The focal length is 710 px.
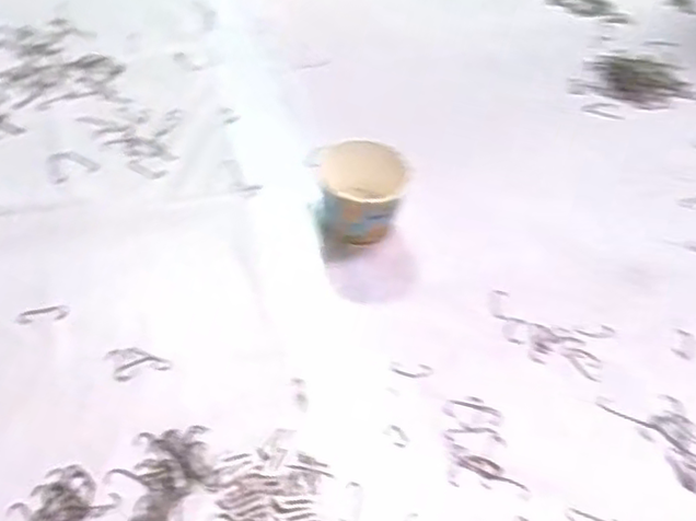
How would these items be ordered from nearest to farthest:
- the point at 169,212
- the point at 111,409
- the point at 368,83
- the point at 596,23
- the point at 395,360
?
the point at 111,409
the point at 395,360
the point at 169,212
the point at 368,83
the point at 596,23

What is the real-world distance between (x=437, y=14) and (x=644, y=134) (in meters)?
0.356

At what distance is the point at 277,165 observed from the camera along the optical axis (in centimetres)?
81.0

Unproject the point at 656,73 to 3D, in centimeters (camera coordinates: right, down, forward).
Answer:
(43.0, -26.0, 98.9)

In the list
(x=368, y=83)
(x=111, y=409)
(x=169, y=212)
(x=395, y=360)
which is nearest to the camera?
(x=111, y=409)

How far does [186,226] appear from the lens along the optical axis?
71.7 centimetres

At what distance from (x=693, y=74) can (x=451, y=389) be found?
0.683 m

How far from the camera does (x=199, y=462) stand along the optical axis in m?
0.557

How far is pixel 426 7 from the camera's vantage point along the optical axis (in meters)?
1.071

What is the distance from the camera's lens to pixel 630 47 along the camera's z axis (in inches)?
40.28

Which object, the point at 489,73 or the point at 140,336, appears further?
the point at 489,73

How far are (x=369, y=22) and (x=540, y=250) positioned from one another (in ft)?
1.549

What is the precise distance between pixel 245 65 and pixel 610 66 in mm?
505

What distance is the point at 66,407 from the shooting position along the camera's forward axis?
1.892ft

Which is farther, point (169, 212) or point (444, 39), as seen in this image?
point (444, 39)

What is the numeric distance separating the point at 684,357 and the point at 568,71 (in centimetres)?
46.6

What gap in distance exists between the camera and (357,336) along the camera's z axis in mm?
657

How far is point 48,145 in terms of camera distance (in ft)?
2.572

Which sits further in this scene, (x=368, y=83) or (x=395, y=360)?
(x=368, y=83)

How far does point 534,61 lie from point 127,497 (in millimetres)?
771

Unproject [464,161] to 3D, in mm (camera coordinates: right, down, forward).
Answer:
(140, -119, 850)

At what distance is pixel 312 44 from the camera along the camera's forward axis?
982 mm

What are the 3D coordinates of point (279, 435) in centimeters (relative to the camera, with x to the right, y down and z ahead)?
(-5.6, 14.3, 58.0)
